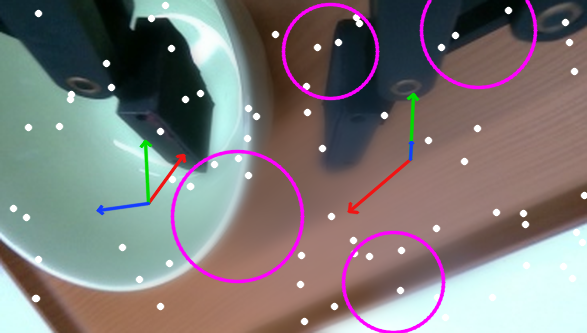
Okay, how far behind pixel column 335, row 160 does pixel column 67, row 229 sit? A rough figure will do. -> roughly 0.02 m
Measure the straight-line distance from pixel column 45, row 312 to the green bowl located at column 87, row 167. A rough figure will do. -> roughly 0.13 m
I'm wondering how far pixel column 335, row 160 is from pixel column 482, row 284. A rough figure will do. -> roughly 0.10 m
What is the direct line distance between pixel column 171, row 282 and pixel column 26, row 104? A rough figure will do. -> roughly 0.12 m
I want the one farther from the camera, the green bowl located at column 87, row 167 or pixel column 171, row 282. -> pixel column 171, row 282
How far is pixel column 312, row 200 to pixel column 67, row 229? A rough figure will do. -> roughly 0.09 m
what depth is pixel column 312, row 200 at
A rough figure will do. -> roughly 0.16 m
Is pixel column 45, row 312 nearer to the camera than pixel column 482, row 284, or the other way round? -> pixel column 482, row 284
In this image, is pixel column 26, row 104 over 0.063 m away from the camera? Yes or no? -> yes
